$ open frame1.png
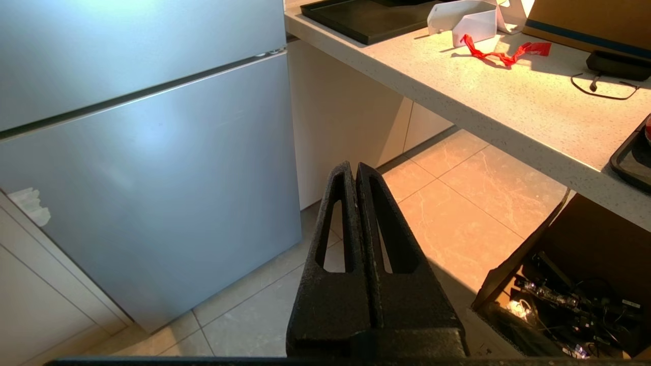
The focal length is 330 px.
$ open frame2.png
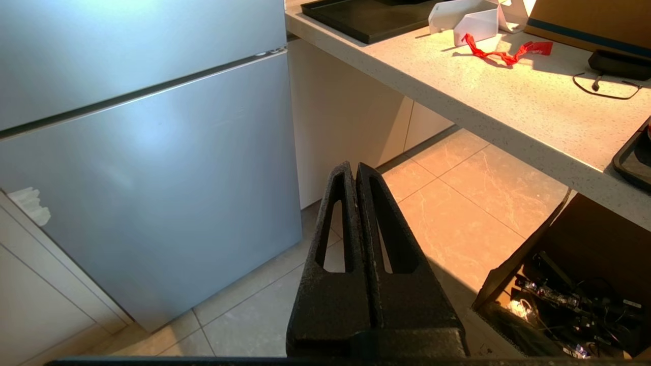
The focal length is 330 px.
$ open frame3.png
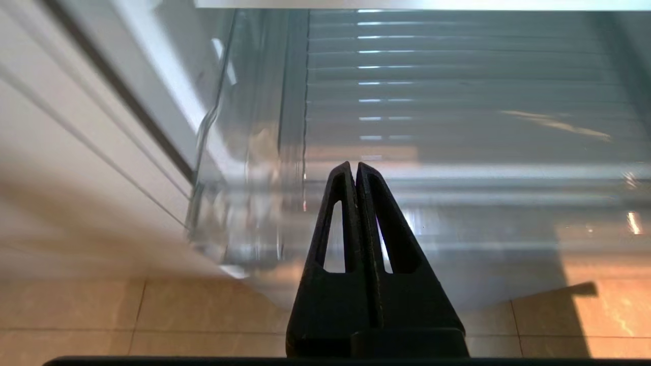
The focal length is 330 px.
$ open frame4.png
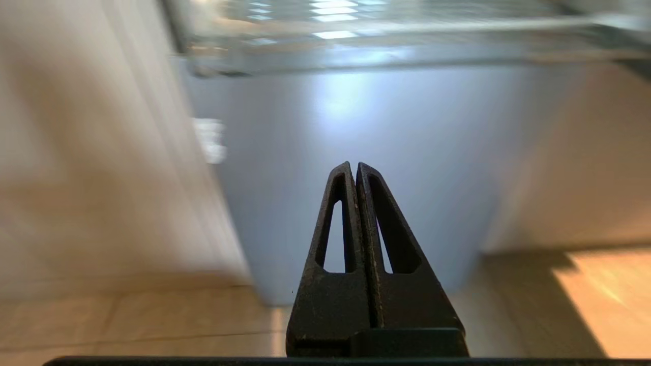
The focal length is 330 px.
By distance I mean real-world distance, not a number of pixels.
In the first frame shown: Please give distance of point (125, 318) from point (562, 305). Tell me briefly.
About 140.7 centimeters apart.
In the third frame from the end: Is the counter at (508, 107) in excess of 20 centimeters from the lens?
Yes.
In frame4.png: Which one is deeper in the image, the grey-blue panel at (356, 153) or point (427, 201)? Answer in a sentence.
My answer is point (427, 201).
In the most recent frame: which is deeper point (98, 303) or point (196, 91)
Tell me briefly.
Farther: point (98, 303)
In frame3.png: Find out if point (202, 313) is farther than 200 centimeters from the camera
No.
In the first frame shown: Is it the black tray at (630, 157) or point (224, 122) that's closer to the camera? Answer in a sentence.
It looks like the black tray at (630, 157) is nearer.
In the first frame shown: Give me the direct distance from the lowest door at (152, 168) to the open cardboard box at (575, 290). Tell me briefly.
About 134.5 centimeters apart.
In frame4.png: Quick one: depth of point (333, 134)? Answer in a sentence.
It's 55.9 centimeters away.
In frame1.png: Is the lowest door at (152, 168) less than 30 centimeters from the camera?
No.
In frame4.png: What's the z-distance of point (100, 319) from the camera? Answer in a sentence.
It's roughly 100.2 centimeters from the lens.
